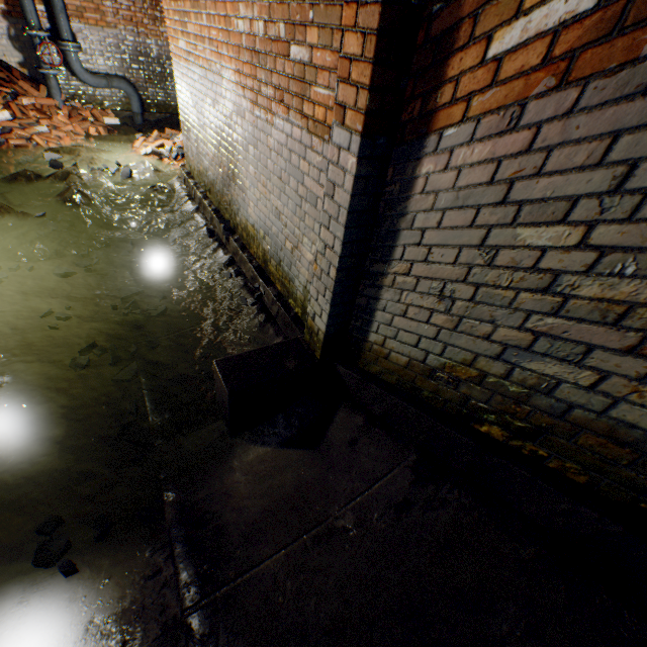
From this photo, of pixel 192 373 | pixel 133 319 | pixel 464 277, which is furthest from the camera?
pixel 133 319

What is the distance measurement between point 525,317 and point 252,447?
1.97 meters

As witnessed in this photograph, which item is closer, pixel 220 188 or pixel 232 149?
pixel 232 149

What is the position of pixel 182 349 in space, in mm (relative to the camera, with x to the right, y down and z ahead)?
(-1470, 269, 3373)

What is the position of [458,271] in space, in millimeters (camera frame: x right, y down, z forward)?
(631, -243, 1513)

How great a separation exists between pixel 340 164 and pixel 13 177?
6122 millimetres

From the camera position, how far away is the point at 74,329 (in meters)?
3.56

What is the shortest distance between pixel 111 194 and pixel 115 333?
3.33 metres

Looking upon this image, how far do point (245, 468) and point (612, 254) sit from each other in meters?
2.23

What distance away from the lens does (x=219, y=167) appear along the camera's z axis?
423 cm

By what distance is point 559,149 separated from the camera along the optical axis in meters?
1.06

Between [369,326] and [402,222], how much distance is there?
2.45ft

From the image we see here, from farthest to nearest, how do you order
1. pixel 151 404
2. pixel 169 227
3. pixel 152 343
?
pixel 169 227
pixel 152 343
pixel 151 404

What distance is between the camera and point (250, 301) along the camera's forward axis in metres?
3.65

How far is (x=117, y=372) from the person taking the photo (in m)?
3.22

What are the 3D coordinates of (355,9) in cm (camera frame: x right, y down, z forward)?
(13, -130, 134)

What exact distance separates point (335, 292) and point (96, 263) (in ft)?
13.3

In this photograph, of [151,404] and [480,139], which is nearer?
[480,139]

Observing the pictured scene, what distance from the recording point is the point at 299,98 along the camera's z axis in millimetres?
2252

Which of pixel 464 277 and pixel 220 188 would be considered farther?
pixel 220 188

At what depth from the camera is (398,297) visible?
1.90 m

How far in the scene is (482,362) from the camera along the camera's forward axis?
152cm

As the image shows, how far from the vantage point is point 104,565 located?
5.91 ft
